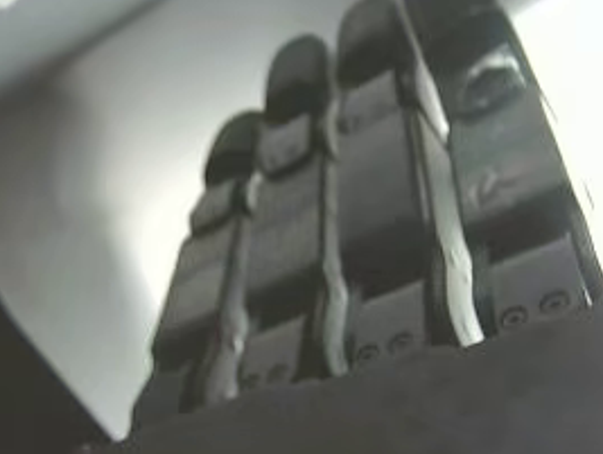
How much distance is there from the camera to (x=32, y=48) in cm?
38.3

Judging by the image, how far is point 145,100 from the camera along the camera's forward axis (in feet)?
1.482

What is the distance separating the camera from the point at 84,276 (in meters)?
0.509

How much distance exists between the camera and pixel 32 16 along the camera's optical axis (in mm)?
331

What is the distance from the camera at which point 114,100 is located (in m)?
0.459

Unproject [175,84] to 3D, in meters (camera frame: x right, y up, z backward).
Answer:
(-0.076, 0.085, -0.443)

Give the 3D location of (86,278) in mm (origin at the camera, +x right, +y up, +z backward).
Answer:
(-151, -36, -510)

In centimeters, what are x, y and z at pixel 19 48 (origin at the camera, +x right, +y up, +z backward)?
(-14.4, 9.1, -37.2)

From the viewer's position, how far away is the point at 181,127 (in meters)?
0.449

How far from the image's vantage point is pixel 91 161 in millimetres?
478

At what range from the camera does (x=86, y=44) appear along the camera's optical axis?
440 millimetres

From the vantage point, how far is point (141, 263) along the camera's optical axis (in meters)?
0.489
